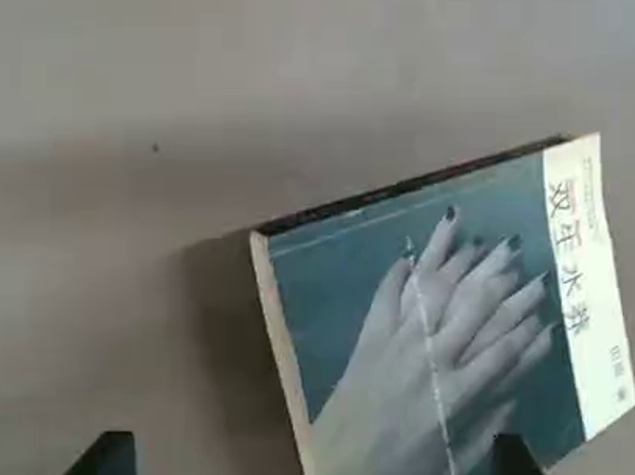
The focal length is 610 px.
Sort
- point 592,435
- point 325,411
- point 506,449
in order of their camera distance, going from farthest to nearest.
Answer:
point 592,435 > point 325,411 > point 506,449

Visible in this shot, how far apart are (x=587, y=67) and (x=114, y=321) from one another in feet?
0.920

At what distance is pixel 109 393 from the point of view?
227 millimetres

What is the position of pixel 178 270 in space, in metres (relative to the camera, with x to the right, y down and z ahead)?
(-0.053, 0.013, 0.236)

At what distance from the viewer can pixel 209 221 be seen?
0.240 metres

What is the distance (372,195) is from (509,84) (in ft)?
0.330

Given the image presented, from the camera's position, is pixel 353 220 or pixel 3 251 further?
pixel 353 220

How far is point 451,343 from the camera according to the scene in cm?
27.1

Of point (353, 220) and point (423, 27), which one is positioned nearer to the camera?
point (353, 220)

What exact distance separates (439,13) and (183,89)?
12.9cm

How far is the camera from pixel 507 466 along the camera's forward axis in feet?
0.391

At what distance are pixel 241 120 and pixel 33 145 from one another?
0.247ft

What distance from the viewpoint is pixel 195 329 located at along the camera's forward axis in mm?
241

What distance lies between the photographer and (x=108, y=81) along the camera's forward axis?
0.717ft

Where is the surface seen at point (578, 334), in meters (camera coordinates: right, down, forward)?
(0.141, 0.053, 0.320)

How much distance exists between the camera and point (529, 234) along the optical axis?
296 mm

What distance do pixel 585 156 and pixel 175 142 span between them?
0.699 ft

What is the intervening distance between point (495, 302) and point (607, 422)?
0.119 m

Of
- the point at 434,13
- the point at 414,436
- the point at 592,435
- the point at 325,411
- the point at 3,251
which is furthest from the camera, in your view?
the point at 592,435

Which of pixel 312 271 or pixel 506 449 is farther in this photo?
pixel 312 271

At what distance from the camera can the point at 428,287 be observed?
0.858ft

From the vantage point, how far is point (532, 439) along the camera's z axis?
0.302m

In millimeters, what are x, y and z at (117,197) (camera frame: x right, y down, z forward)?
(-72, -15, 223)
